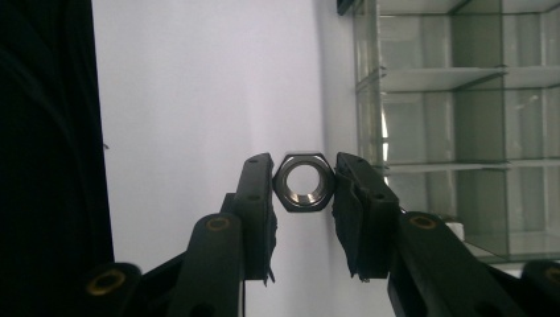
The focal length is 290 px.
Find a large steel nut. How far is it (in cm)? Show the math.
Position in the image: (300, 202)
Endpoints: (272, 182), (334, 182)
Size in the image = 334 - 272 = 62 px
Actual size ~ 1.9 cm
Depth = focal length * actual size / size in the image = 290 * 1.9 / 62 = 8.9 cm
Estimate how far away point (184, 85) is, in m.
0.173
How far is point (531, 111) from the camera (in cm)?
18.6
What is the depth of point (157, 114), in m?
0.173
